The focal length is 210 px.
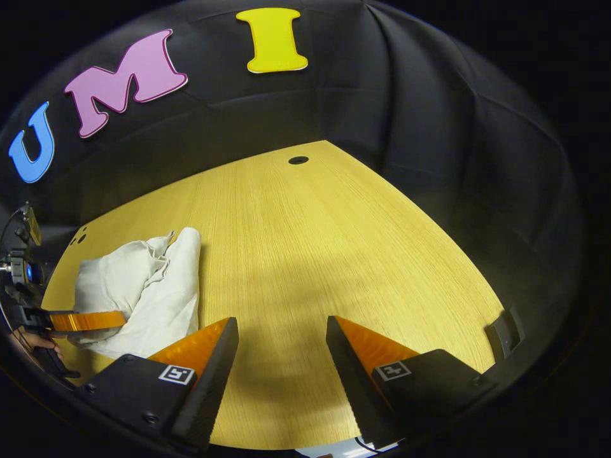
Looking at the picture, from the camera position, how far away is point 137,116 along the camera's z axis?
0.32m

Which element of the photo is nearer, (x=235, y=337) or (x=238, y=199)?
(x=235, y=337)

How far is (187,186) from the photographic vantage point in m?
0.52

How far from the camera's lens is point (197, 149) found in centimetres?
50.5

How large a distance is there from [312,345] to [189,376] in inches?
6.14

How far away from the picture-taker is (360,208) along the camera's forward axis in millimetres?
346

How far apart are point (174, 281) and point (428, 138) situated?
2.345 ft

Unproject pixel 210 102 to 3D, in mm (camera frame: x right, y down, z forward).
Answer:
(-233, -392, 401)

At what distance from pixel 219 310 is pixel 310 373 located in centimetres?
14.5

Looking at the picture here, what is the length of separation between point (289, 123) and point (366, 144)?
0.871 feet

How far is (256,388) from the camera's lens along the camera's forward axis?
14.5cm

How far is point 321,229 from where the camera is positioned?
31.9 centimetres

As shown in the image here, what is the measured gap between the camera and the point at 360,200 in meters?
0.36

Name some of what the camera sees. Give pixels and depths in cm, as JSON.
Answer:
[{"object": "trousers", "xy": [146, 292], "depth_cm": 22.3}]

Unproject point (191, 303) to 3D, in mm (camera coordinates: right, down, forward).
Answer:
(-142, 108, 213)

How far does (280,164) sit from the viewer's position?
531 millimetres

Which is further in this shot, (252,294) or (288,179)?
(288,179)

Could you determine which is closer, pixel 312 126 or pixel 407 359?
pixel 407 359
